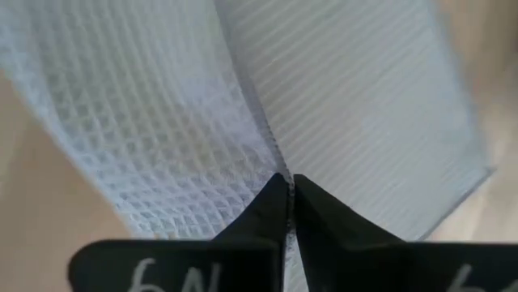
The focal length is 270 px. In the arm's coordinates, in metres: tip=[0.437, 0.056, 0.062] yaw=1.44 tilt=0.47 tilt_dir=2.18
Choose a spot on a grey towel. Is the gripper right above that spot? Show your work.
Grey towel: pixel (271, 162)
Spot straight below the gripper: (241, 169)
Error right in the image ≈ 0.021 m
Error up in the image ≈ 0.004 m
Image right, in the arm's axes = (cos(yaw), sin(yaw)) = (cos(1.44), sin(1.44)) = (0.130, 0.991)
Image up, in the arm's axes = (-sin(yaw), cos(yaw)) = (-0.991, 0.130)
Move = error right · image right + error up · image up = 0.021 · (0.130, 0.991) + 0.004 · (-0.991, 0.130) = (-0.001, 0.021) m
Goal = tip + move = (0.437, 0.056) + (-0.001, 0.021) = (0.436, 0.077) m
Distance to move = √((-0.001)² + 0.021²) = 0.021 m
Lined up (within 0.02 m)? 0.021 ≥ 0.02, so no
